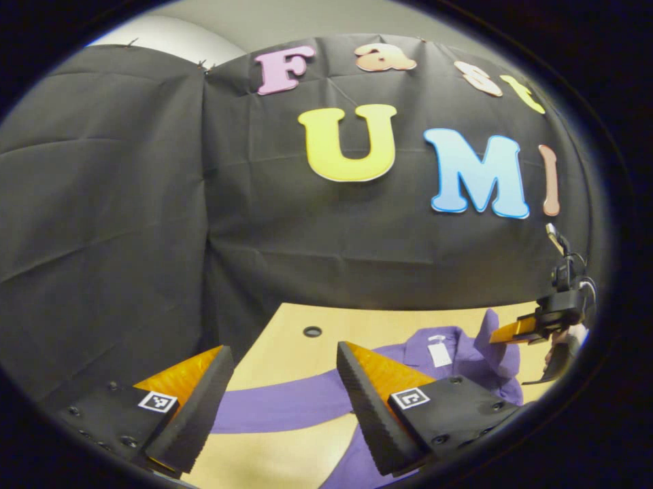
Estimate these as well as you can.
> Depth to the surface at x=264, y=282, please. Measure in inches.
Roughly 36.5 in from the viewpoint.
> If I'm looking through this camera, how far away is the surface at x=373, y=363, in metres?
About 0.115 m from the camera.
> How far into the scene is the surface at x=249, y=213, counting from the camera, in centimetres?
I'd estimate 90.0 cm.
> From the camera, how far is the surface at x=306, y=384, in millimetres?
The depth is 399 mm.
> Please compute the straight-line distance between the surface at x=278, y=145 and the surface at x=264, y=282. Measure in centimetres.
It comes to 69.3 cm.
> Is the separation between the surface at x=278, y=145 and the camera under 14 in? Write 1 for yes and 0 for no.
0
